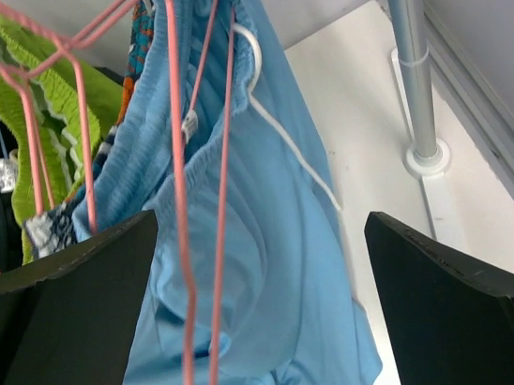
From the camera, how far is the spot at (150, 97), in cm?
26.6 centimetres.

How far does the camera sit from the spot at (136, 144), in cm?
25.2 centimetres.

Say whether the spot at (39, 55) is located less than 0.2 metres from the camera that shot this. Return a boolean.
False

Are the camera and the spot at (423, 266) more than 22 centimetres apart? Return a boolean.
False

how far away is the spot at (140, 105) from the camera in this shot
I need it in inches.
10.2 inches.

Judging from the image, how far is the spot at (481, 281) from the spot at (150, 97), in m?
0.242 metres.

